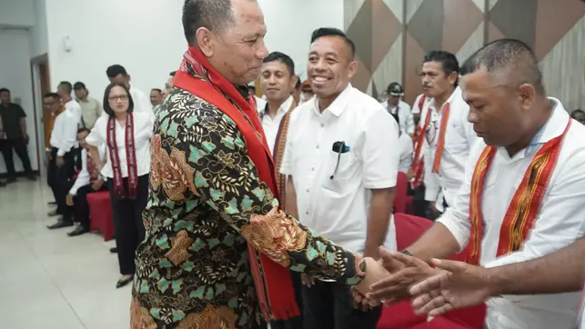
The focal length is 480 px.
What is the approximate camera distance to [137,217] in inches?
156

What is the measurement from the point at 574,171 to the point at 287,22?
9077mm

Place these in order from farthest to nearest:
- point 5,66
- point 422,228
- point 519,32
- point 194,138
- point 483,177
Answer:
point 5,66, point 519,32, point 422,228, point 483,177, point 194,138

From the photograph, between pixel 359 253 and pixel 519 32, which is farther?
pixel 519 32

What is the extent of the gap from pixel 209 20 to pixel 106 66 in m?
7.40

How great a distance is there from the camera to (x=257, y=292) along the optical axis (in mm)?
1381

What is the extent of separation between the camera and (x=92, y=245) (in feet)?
16.3

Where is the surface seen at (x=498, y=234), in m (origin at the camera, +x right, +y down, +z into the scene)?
(0.60, 0.20, 1.39)

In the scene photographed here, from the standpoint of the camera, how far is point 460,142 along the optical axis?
320 cm

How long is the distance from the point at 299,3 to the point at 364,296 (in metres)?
9.22

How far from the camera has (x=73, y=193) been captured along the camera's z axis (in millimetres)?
5364

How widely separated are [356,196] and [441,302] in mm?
777

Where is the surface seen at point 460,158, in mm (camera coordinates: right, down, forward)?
(1143, -40, 3215)

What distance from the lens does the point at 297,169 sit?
2179mm

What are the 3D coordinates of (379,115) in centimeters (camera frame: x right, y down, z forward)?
(36, -20, 198)

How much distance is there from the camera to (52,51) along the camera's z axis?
25.0 ft

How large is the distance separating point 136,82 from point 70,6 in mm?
1507

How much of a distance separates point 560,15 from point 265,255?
7714mm

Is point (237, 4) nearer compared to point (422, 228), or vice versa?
point (237, 4)

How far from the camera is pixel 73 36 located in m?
7.74

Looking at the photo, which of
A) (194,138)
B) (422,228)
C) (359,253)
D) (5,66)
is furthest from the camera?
(5,66)

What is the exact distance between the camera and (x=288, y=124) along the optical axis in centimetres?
257

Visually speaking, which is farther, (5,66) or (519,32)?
(5,66)
